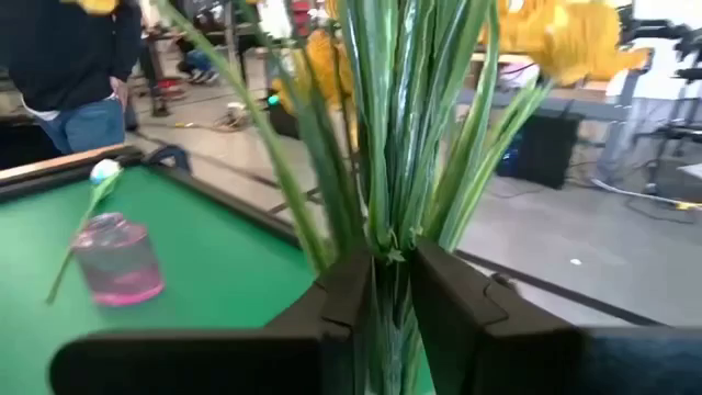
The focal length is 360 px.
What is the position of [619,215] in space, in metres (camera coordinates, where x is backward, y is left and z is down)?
(-2.155, -1.650, 0.130)

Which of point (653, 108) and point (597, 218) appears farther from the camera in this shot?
point (653, 108)

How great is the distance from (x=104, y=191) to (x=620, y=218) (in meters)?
2.549

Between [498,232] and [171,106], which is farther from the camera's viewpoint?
[171,106]

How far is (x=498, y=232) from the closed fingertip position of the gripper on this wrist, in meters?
2.112

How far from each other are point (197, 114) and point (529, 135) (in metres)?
3.626

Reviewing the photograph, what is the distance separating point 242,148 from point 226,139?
36.3 cm

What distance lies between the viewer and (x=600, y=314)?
1.459 metres

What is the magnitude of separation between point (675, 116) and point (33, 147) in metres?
4.785

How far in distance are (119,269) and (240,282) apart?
0.365 feet

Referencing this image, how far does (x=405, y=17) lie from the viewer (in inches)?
3.66

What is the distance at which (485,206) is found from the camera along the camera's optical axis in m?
2.303

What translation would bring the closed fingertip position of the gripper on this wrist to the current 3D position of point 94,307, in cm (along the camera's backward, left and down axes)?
(-23.0, 25.5, 9.1)

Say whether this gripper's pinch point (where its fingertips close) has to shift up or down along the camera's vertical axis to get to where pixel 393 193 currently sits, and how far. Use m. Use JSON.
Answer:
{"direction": "up", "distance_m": 0.019}

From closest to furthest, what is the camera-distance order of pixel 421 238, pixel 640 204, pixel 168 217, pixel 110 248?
pixel 421 238, pixel 110 248, pixel 168 217, pixel 640 204

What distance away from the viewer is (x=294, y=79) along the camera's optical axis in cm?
9.7

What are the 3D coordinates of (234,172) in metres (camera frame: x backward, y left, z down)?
(-2.807, 0.907, -0.170)

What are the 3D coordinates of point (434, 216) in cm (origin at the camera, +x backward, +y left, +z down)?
(-10.5, -2.5, 0.7)

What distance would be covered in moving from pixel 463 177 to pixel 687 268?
89.59 inches

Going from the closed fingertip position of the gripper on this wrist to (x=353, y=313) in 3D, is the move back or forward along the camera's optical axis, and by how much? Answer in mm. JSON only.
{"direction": "back", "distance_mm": 47}

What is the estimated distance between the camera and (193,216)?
0.498 m

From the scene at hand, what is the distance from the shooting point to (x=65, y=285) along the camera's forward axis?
36.9 centimetres

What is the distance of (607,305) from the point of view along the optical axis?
1495 mm

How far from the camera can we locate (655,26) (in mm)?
2450

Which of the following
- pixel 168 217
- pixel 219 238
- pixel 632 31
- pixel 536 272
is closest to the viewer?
pixel 219 238

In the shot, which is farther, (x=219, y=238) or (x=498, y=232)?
(x=498, y=232)

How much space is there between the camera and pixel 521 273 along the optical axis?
1701 millimetres
